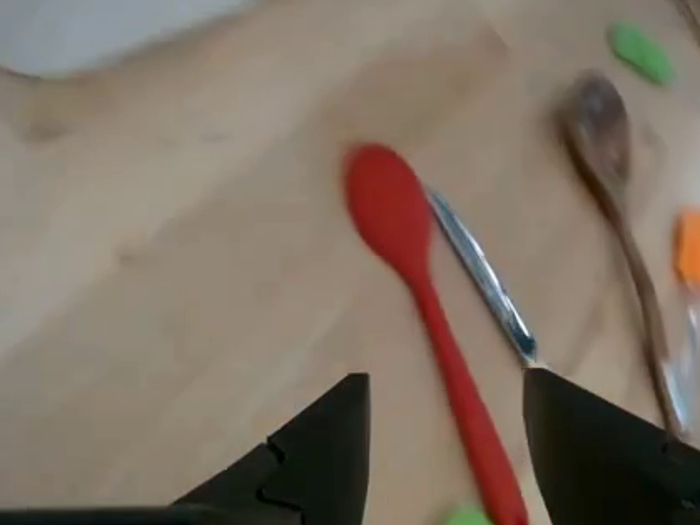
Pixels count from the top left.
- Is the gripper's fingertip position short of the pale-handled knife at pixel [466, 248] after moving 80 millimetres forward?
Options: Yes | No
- Yes
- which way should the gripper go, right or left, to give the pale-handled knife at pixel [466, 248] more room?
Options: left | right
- left
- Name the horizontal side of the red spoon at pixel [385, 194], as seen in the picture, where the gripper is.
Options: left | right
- right
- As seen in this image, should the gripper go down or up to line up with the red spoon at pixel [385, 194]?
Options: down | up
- up
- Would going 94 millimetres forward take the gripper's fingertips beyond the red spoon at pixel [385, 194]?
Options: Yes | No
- No
